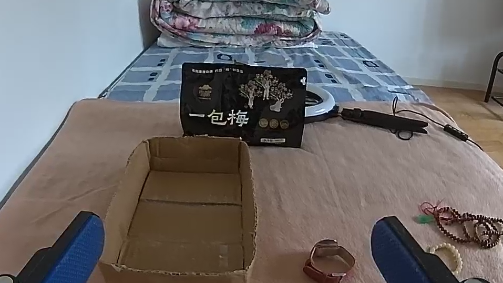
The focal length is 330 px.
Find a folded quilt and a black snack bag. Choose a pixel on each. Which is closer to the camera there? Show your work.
Folded quilt: pixel (238, 10), depth ≈ 129.1 cm
Black snack bag: pixel (243, 110), depth ≈ 61.0 cm
Compare the depths: 61.0 < 129.1
Answer: black snack bag
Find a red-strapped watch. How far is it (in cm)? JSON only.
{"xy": [330, 260], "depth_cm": 37.3}
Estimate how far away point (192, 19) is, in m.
1.282
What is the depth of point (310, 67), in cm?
112.7
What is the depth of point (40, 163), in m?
0.537
